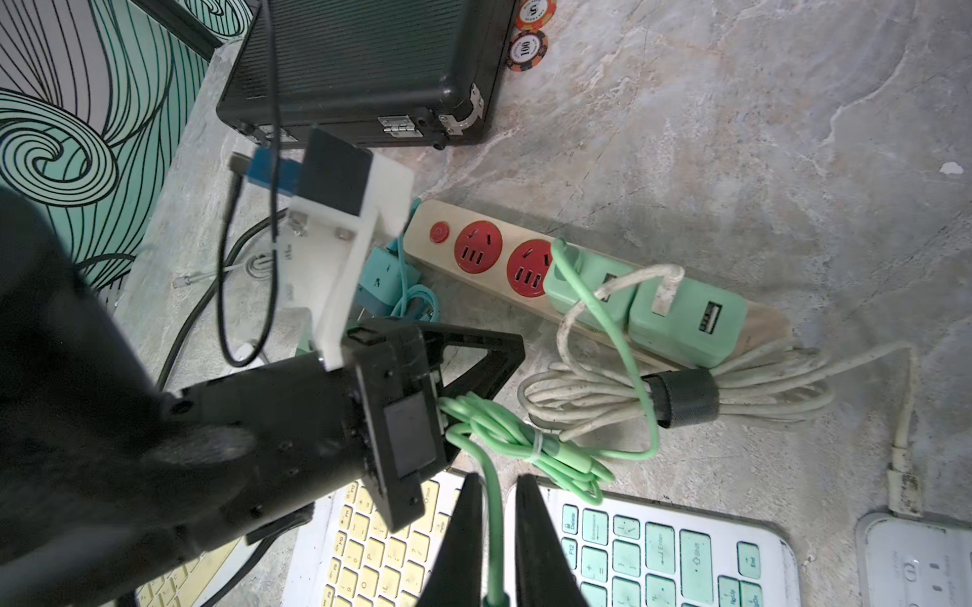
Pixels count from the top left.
- Shifting the gripper to the camera's left: is that moving closer to the teal charger @ (383,279)?
- Yes.
- Which direction, right or left in the image, do you nudge the green charger @ (621,304) to move it farther from the teal charger @ (383,279)?
- Right.
- Suppose a detector swapped the horizontal pixel positions of the beige power strip @ (421,231) and the green charger @ (621,304), with x growing rightward. Would the x-value it gives the beige power strip @ (421,231) be too small or too large?
- Too large.
